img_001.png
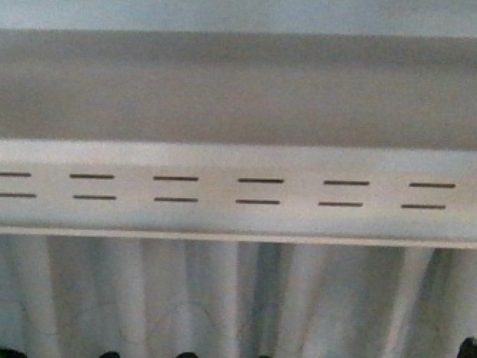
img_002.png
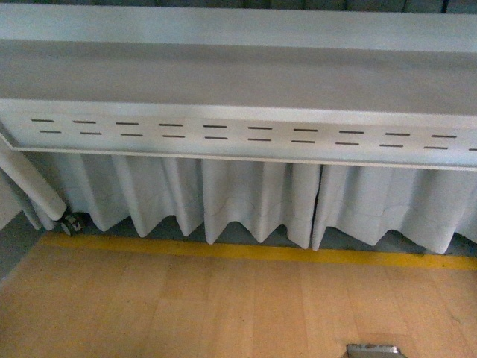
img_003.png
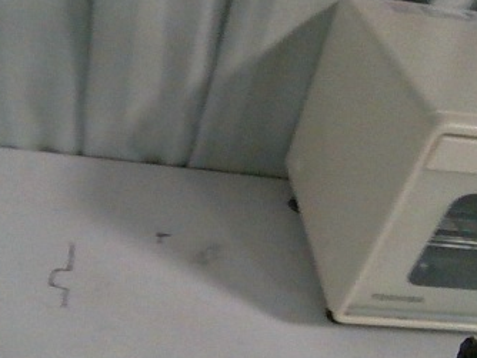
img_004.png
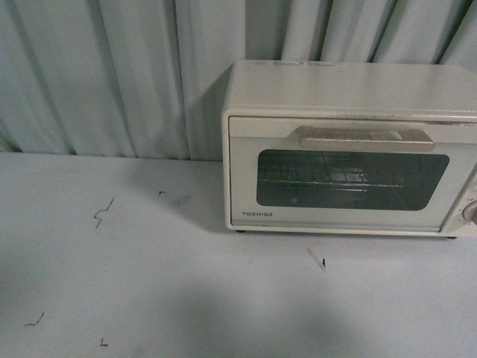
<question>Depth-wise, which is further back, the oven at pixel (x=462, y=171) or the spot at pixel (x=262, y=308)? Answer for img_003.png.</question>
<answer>spot at pixel (x=262, y=308)</answer>
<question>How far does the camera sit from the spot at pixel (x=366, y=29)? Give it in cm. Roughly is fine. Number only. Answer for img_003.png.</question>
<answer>43</answer>
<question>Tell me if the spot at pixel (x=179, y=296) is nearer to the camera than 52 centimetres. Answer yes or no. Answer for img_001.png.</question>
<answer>No.</answer>
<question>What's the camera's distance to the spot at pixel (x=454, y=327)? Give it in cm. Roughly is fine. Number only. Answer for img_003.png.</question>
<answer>45</answer>
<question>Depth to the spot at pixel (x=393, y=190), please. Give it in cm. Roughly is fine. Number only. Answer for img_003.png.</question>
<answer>37</answer>
